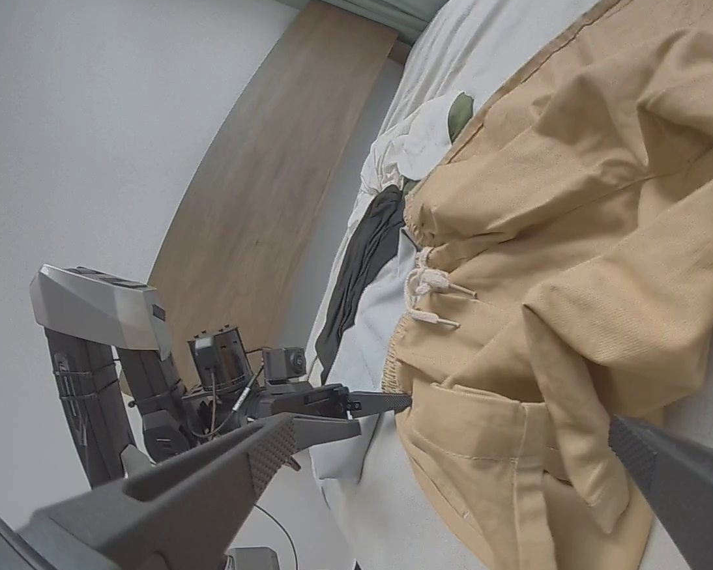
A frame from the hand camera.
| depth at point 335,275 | 0.85 m |
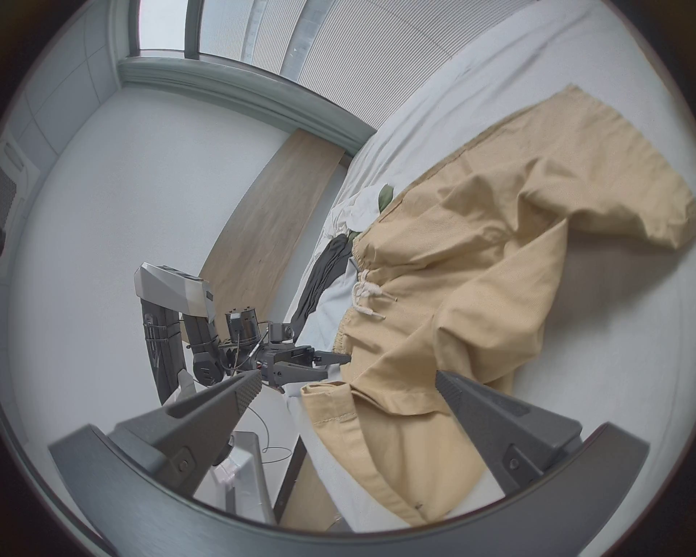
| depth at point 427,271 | 0.20 m |
